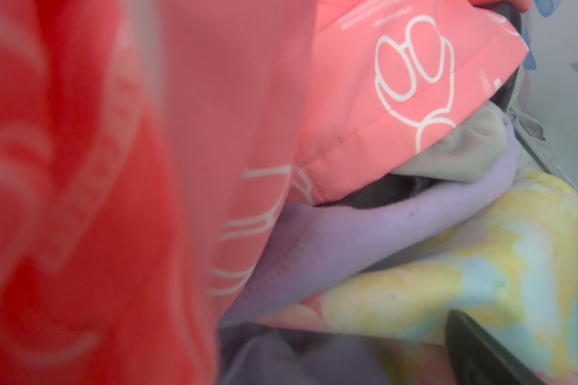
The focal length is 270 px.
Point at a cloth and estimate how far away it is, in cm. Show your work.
Location: (459, 159)
Endpoints: (444, 137), (475, 181)
Span in the image = √((475 − 444)² + (181 − 137)²) = 54 px
Physical span ≈ 2.2 cm
Distance from the camera = focal length × physical span / span in the image = 270 × 2.2 / 54 = 11.0 cm
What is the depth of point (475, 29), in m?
0.132
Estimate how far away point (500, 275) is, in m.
0.091
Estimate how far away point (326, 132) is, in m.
0.100
